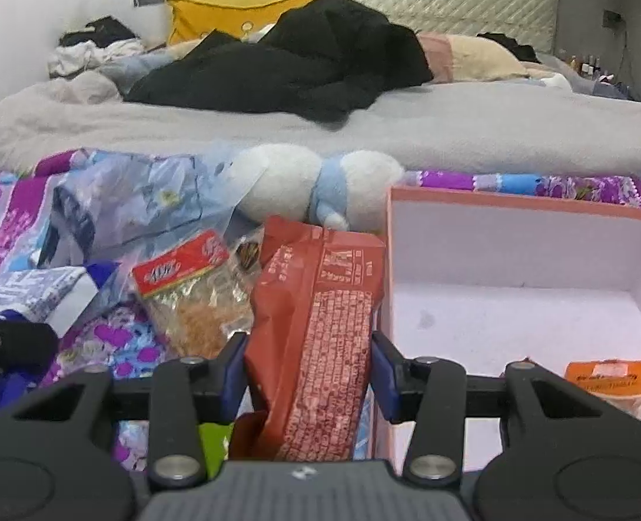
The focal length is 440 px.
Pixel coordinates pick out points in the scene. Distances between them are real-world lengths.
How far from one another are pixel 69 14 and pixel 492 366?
2180 millimetres

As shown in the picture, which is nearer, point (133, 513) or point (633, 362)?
point (133, 513)

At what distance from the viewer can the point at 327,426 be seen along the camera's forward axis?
0.116 metres

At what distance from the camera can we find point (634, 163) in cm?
66.8

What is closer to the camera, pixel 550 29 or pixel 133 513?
pixel 133 513

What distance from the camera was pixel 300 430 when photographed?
11.4 cm

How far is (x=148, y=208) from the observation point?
0.499m

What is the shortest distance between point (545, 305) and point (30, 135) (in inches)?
37.01

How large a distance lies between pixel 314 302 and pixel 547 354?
0.350 metres

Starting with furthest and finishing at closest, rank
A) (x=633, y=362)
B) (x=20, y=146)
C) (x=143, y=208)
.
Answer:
(x=20, y=146), (x=143, y=208), (x=633, y=362)

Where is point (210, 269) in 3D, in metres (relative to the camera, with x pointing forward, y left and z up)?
(0.444, 0.114, -0.010)

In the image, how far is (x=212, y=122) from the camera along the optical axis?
75.7 centimetres

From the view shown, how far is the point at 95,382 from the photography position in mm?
81

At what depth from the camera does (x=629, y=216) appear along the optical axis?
40.3 centimetres

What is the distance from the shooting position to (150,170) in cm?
51.7

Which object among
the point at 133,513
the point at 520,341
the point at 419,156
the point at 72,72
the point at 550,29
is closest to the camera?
the point at 133,513

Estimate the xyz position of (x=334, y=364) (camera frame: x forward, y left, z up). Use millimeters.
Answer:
(128, -4, -31)

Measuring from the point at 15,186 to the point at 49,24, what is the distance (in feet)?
4.484

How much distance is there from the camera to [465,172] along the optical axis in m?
0.639

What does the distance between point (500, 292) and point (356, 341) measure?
0.389 m

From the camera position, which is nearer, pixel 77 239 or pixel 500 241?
pixel 77 239

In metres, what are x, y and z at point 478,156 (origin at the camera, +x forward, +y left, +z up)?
(0.637, -0.246, 0.159)

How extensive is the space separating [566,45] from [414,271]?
6.329 feet
